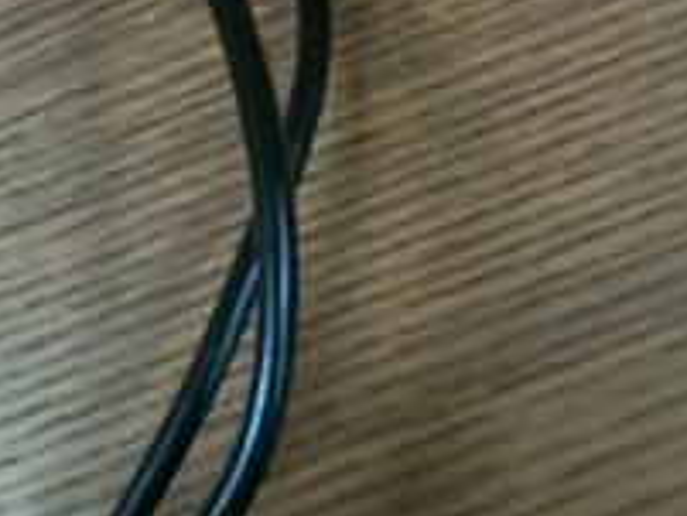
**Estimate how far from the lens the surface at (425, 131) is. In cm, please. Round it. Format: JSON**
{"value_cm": 12}

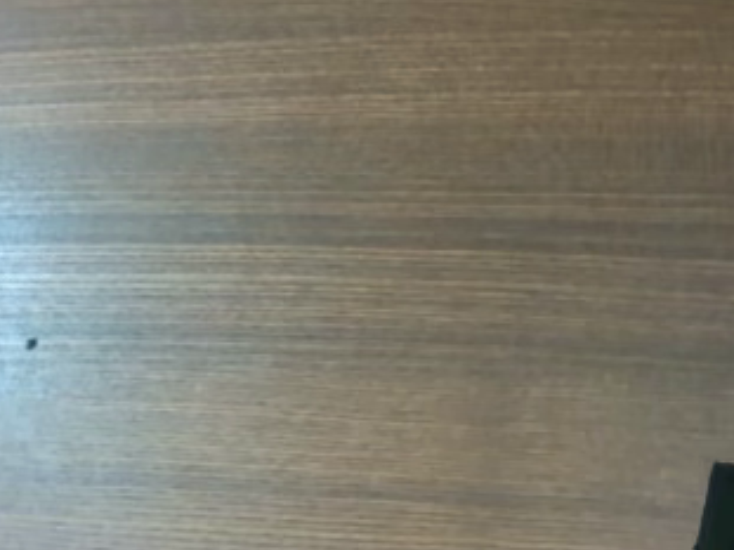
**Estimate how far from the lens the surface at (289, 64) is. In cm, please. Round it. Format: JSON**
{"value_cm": 33}

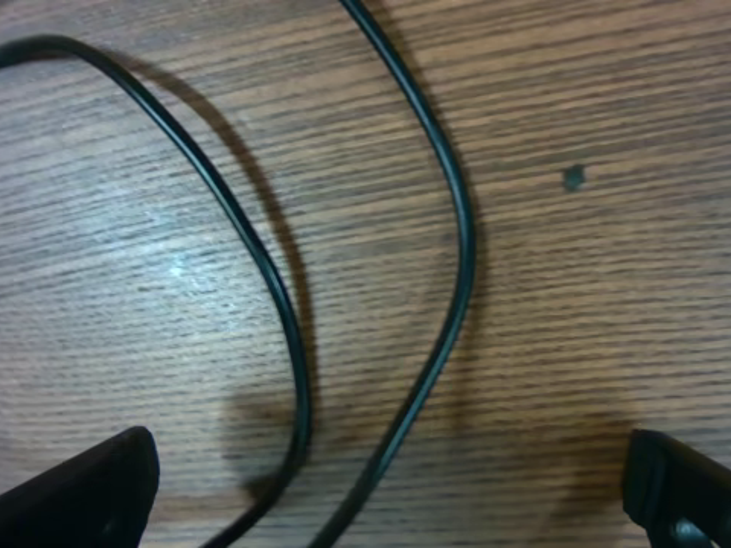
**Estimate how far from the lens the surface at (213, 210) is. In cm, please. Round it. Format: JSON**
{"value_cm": 11}

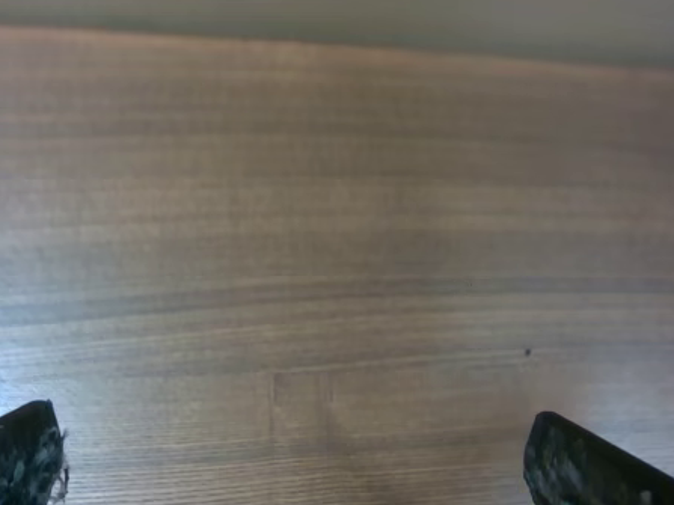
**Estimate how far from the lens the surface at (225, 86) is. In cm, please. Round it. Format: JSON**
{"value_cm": 39}

